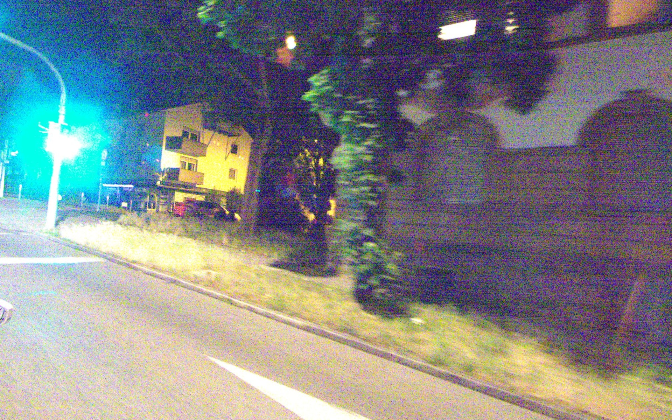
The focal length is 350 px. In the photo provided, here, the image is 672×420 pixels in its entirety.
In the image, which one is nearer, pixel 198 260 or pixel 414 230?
pixel 198 260

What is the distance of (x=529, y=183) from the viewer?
6711mm

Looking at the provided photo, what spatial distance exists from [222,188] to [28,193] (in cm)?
1545

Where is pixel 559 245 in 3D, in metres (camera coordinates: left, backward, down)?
(-4.11, -6.40, 0.47)

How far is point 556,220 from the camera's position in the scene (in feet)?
21.2

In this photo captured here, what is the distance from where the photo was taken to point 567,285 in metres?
6.26

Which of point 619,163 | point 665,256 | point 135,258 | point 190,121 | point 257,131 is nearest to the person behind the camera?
point 665,256

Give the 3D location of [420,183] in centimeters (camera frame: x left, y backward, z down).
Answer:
(-192, -801, -80)

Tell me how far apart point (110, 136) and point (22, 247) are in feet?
111

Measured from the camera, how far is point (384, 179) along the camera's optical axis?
215 inches

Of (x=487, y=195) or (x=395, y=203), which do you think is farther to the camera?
(x=395, y=203)

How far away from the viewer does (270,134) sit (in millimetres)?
13075

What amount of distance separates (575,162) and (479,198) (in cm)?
177

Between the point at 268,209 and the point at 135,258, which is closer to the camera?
the point at 135,258

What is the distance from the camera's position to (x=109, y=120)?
118ft

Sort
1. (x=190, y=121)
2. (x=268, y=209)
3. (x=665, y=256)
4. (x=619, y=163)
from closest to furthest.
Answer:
1. (x=665, y=256)
2. (x=619, y=163)
3. (x=268, y=209)
4. (x=190, y=121)

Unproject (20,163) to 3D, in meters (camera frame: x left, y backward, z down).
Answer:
(39.73, -43.24, -6.71)

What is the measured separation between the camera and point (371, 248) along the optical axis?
4.96m

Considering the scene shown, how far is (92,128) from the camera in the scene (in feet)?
124

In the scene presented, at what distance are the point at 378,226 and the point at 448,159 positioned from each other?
10.5 feet

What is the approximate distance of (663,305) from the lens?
18.3ft

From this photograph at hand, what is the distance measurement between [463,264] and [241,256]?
5832 millimetres

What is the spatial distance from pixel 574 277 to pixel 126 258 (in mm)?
8854
